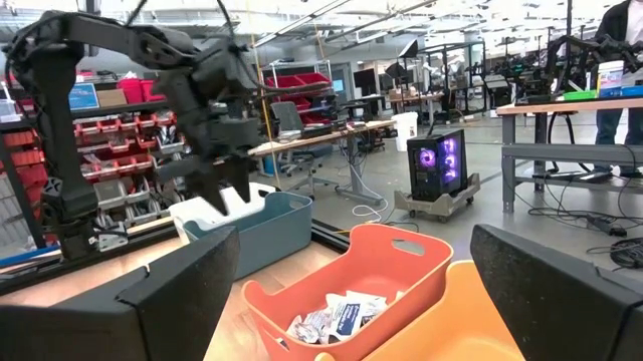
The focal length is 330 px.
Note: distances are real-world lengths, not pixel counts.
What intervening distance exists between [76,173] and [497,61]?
17.887 ft

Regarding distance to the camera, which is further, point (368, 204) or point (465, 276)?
point (368, 204)

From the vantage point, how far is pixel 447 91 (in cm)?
484.2

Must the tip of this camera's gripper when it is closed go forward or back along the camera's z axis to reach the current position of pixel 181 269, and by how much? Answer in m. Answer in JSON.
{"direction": "back", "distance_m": 0.036}

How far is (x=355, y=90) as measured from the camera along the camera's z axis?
4.859 meters

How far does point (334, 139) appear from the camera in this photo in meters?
2.749

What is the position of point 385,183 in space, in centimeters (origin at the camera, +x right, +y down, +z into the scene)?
(65.7, 1.1, 341.0)

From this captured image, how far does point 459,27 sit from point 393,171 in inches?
109.25

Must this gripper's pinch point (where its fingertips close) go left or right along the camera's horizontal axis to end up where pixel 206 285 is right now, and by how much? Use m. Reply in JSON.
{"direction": "left", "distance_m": 0.040}

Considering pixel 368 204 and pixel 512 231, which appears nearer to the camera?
pixel 512 231

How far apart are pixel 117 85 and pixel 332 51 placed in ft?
12.186

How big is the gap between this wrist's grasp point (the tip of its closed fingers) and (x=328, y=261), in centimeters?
42.0

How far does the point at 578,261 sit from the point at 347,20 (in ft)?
17.657

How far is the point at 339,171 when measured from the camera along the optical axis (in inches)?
159.80

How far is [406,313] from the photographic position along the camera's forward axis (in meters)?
0.293

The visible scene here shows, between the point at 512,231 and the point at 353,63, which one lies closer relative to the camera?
the point at 512,231

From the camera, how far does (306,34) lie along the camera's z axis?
190.88 inches

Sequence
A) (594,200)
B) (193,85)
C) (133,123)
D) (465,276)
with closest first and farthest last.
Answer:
1. (465,276)
2. (193,85)
3. (133,123)
4. (594,200)

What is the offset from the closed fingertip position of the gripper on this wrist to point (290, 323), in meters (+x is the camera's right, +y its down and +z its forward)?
(-0.047, 0.145, 0.264)

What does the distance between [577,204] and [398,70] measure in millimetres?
3280

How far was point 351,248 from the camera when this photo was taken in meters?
0.435

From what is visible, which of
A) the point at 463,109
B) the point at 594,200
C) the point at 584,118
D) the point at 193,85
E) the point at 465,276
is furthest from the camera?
the point at 463,109

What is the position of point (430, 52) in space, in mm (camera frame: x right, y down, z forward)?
(1636, -1964, 4905)

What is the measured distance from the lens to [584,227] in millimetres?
1951

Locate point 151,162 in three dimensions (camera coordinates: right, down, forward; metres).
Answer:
(-1.013, -0.112, 1.912)

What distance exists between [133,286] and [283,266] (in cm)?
47.5

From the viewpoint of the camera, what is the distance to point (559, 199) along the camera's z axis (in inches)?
93.75
